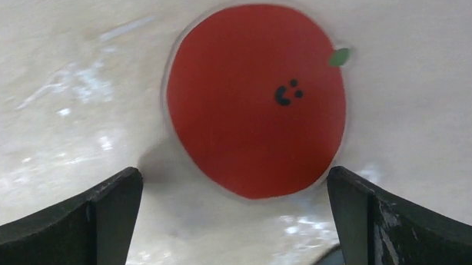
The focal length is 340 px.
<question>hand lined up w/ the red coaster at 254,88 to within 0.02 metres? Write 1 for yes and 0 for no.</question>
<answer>0</answer>
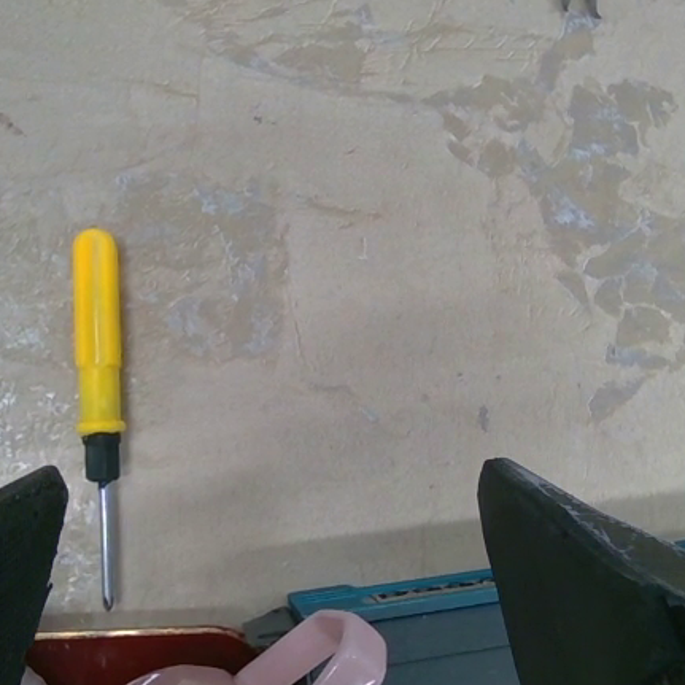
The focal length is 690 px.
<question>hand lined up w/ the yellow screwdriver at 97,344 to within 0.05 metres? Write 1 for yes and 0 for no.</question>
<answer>0</answer>
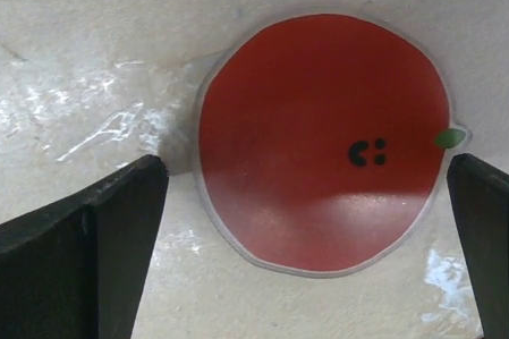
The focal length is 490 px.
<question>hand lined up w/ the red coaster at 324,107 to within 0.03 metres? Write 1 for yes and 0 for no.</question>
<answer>1</answer>
